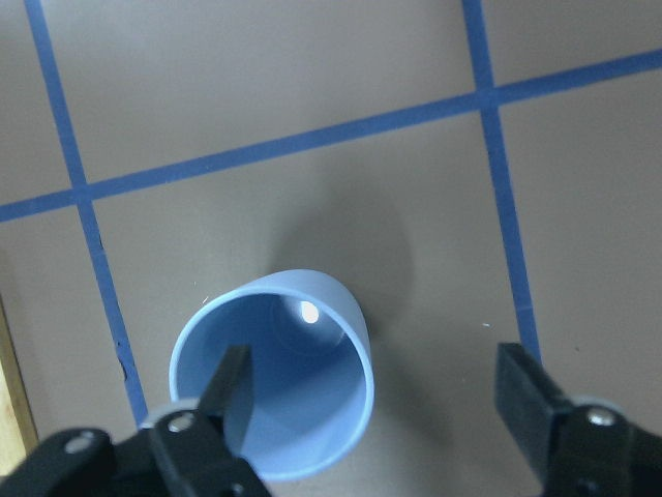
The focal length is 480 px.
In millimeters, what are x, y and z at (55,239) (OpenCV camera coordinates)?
(-170, -4, 290)

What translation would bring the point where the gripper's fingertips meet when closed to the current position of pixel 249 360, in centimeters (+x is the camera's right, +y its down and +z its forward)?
(-3.8, -0.5, -1.5)

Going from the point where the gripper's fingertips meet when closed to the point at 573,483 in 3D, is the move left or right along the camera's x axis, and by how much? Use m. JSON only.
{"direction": "right", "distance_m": 0.026}

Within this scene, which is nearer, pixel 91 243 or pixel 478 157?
pixel 478 157

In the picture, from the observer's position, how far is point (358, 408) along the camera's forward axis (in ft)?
0.639

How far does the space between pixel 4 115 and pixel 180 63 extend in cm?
11.2

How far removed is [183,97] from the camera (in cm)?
27.3

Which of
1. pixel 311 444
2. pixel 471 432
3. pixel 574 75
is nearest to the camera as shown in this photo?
pixel 311 444

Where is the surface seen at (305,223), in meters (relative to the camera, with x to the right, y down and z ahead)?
(-0.019, -0.013, 0.275)

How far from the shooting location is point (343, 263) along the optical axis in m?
0.276

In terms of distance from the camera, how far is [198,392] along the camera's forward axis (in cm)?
19.2

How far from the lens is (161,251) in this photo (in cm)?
28.5

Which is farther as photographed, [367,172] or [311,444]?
[367,172]

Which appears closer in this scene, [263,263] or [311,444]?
[311,444]

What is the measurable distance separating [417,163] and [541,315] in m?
0.109

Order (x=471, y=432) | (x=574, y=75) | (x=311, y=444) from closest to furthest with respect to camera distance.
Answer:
(x=311, y=444) → (x=574, y=75) → (x=471, y=432)

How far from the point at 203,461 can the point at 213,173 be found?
0.689ft

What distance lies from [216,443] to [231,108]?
0.694 ft

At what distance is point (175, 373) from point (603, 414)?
0.471 feet

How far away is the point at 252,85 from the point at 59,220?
0.141 metres

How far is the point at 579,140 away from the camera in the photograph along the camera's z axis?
0.842 feet

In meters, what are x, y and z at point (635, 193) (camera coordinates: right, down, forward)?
(0.158, -0.029, 0.257)

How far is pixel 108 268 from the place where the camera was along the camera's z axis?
0.948 ft

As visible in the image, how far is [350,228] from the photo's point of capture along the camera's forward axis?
273 mm

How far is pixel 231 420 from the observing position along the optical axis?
0.122 metres

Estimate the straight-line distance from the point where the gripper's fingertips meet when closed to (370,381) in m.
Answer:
0.019

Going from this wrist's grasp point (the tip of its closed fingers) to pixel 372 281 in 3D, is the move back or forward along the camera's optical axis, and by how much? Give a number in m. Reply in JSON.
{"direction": "forward", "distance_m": 0.117}
